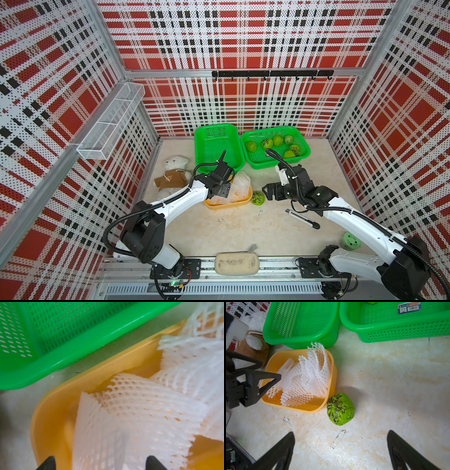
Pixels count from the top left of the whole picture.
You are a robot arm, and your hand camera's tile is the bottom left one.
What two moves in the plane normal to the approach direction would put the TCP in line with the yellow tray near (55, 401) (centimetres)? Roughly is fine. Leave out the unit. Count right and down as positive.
-6, -1
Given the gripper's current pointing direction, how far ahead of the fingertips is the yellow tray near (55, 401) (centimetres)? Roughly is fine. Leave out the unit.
7
